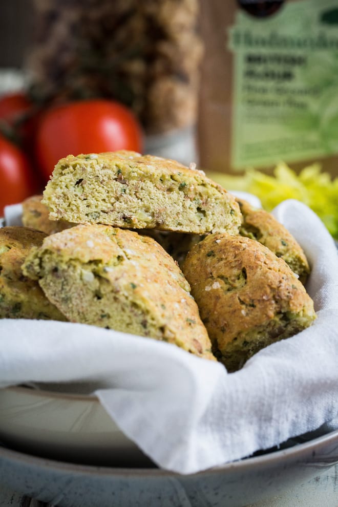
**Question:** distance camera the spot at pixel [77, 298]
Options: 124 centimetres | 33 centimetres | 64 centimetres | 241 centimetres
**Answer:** 33 centimetres

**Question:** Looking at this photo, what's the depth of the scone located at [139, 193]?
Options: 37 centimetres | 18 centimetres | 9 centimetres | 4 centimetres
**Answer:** 37 centimetres

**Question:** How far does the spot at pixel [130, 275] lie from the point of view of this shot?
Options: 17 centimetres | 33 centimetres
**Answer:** 33 centimetres

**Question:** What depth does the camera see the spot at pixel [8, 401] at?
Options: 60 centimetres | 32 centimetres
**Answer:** 32 centimetres

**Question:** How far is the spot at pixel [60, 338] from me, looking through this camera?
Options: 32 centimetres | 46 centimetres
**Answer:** 32 centimetres

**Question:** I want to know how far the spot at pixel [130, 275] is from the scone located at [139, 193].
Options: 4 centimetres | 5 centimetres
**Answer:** 5 centimetres

